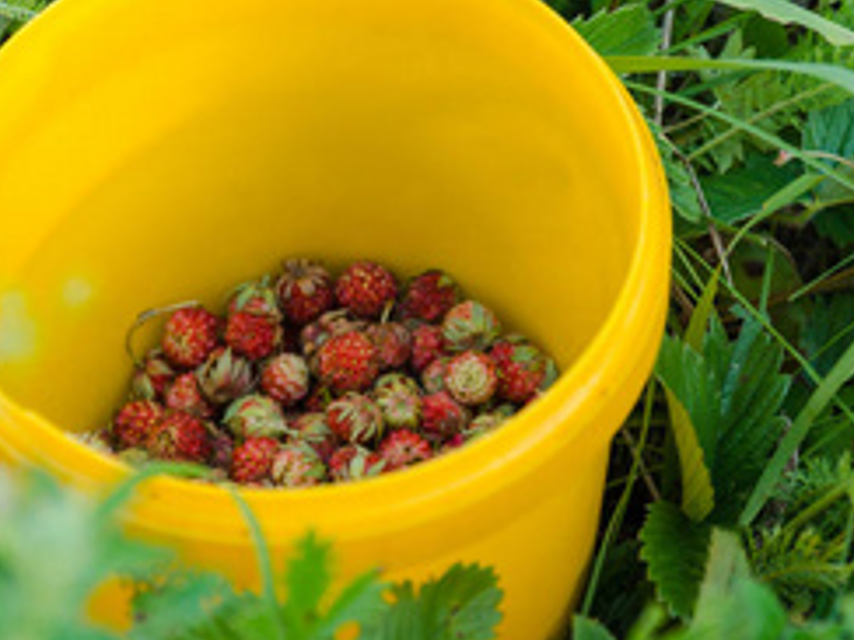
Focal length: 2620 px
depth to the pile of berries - 54.4 cm
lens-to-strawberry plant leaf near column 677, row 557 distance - 49.8 cm
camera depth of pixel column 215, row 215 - 55.7 cm
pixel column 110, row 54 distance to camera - 50.6 cm
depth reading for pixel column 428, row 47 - 51.8 cm
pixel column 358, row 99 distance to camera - 53.8 cm
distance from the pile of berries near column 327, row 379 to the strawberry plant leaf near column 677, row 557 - 8.7 cm
